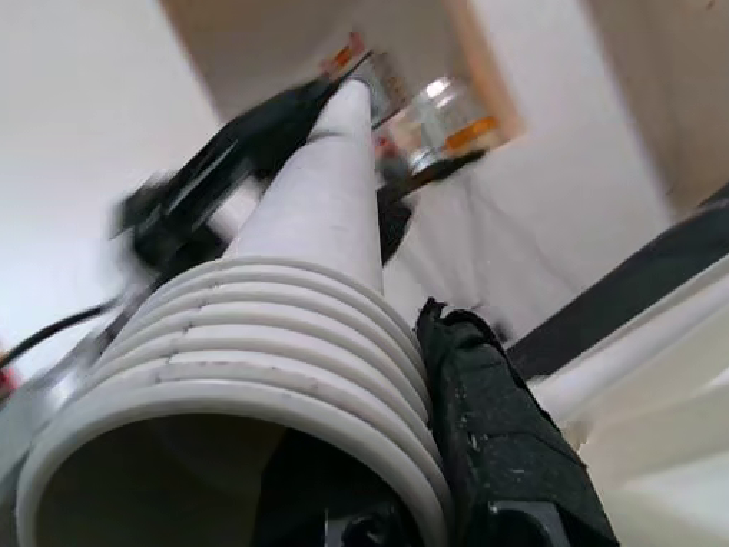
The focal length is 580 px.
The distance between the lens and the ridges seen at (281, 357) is 2.4 in.
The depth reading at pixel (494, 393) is 2.7 in.
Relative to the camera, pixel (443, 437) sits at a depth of 2.7 in.
